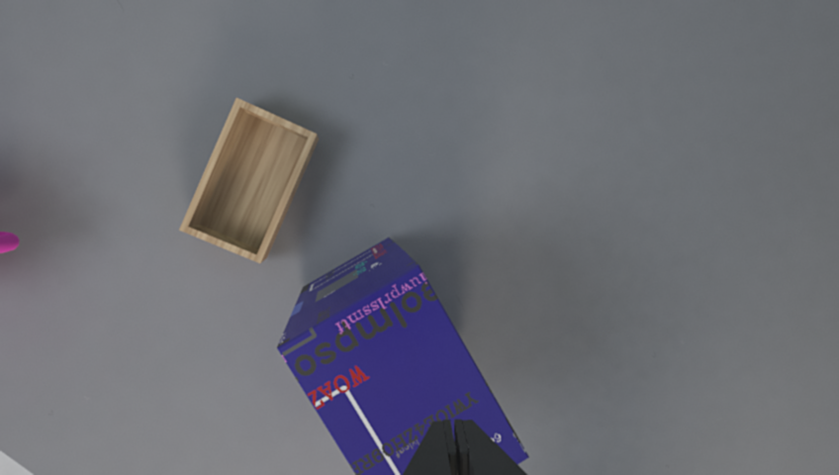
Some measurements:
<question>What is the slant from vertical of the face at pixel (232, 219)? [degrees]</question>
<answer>90</answer>
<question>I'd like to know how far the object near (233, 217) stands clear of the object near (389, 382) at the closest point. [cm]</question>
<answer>3</answer>
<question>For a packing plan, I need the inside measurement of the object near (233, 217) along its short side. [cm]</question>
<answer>4</answer>
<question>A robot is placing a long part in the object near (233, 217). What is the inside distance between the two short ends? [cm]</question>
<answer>8</answer>
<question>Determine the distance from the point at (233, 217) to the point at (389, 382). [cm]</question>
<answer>20</answer>
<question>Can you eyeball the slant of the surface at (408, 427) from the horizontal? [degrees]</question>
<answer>0</answer>
